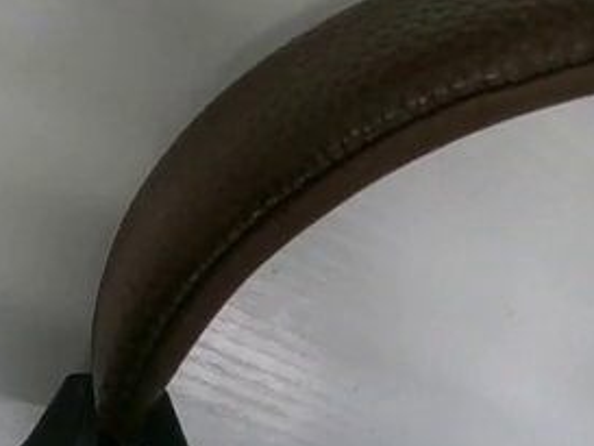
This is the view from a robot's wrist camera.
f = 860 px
Question: What's the distance between point (177,292) and point (310,170)? Answer in m. Return JSON.
Answer: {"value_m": 0.02}

Question: Report the depth value at point (194,229). Answer in m. Return JSON.
Answer: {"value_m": 0.10}

Question: Are the camera and point (555,231) separated by more than 0.07 meters? Return JSON.
Answer: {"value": true}

Question: Going by depth from the camera, is point (151,394) the nearer one relative to point (31,379)? Return JSON.
Answer: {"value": true}

